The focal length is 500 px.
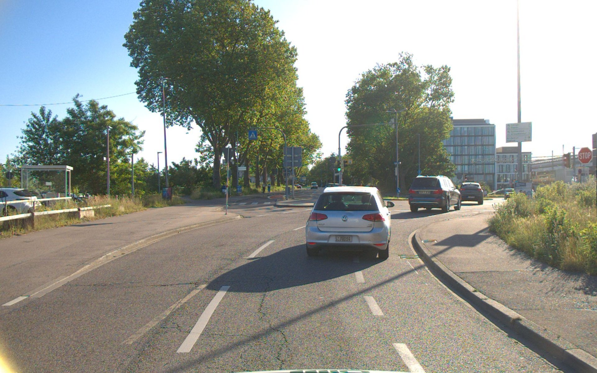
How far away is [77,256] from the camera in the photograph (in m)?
10.5

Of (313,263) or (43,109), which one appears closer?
(313,263)

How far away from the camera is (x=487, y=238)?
1242 centimetres

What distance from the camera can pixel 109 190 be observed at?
28627 millimetres

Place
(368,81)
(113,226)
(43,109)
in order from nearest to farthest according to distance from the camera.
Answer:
(113,226) → (43,109) → (368,81)

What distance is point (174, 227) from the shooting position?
1758cm

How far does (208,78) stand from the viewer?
164 ft

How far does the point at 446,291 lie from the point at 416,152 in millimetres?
72329

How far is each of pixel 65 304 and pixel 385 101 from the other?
223 feet

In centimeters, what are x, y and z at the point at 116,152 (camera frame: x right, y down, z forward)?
(-1190, -188, 3194)

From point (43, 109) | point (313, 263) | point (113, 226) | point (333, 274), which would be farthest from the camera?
point (43, 109)

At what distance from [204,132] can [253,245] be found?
160 feet

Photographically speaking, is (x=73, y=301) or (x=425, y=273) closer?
(x=73, y=301)

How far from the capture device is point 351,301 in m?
6.56

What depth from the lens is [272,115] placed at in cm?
6539

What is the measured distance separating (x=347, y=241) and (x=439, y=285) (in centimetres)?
237

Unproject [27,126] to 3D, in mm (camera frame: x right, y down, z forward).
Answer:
(-16905, -3299, 30761)

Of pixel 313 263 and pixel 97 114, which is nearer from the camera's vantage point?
pixel 313 263

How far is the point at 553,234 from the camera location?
10422 mm

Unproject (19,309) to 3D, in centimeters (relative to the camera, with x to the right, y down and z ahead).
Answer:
(-373, 158, 660)

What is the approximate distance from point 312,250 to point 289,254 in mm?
1249

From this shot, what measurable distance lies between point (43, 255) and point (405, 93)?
70.8 meters

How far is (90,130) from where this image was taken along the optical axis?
31.8 m
